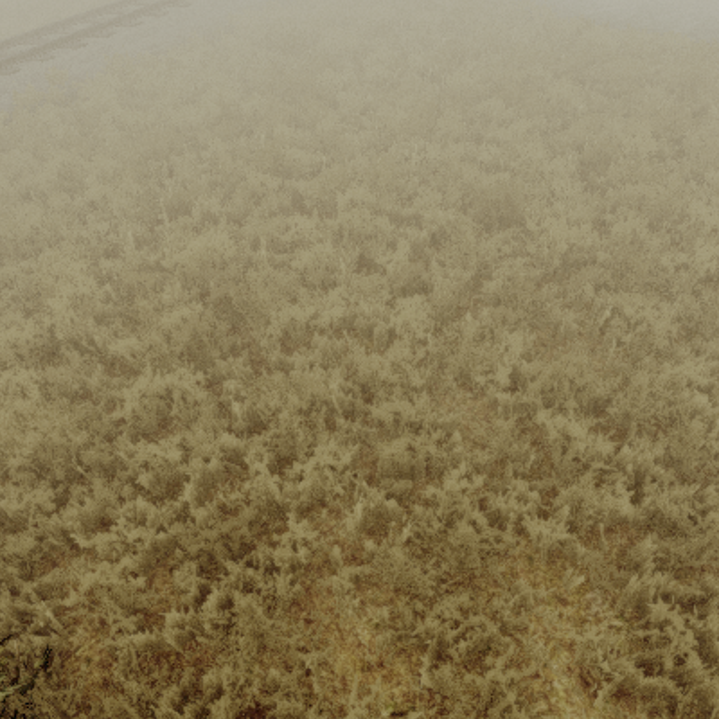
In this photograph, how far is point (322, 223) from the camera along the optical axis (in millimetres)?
8275

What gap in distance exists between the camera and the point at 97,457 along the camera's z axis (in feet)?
17.2

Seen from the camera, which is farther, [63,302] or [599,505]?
[63,302]

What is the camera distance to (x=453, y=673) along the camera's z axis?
11.9 feet

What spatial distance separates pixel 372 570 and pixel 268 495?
1.11m

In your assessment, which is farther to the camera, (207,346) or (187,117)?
(187,117)

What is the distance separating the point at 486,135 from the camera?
33.9ft

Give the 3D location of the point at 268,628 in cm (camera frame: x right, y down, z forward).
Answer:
(-65, 191, 387)

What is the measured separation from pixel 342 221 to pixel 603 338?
147 inches

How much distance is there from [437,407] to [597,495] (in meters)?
1.75

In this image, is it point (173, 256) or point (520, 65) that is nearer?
point (173, 256)

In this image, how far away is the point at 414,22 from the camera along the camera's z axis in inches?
615

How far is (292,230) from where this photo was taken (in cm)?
791

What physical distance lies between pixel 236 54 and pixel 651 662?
14.0m

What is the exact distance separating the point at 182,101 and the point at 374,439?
10.4 m

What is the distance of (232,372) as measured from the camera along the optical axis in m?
6.23

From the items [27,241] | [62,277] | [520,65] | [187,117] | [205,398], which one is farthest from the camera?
[520,65]

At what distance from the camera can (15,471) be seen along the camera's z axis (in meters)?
4.86

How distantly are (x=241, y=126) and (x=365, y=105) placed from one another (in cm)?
251

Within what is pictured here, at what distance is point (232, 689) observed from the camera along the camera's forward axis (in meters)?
3.81

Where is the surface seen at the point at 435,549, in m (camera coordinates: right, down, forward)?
(0.57, 1.45, 4.28)

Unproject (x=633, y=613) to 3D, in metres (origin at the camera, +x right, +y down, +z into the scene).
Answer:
(2.02, 1.90, 4.22)

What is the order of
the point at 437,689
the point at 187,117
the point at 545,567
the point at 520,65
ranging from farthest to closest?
the point at 520,65 → the point at 187,117 → the point at 545,567 → the point at 437,689
